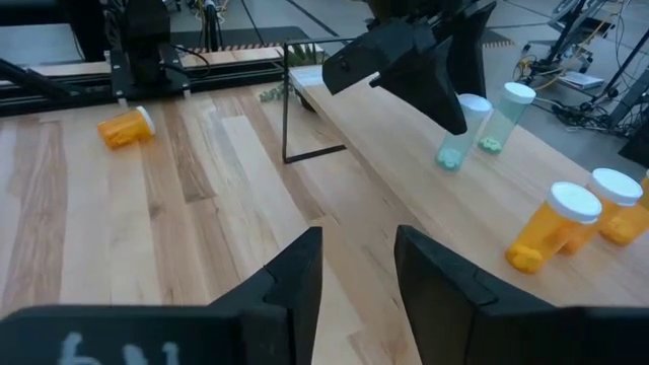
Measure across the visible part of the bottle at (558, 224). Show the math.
Physical span ≈ 6.4 cm
Edges: (526, 272), (585, 187)
Span in pixels = √((585 − 526)² + (272 − 187)²) = 103 px
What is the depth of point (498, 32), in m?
3.843
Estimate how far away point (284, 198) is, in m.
0.448
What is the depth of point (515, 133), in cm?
34.8
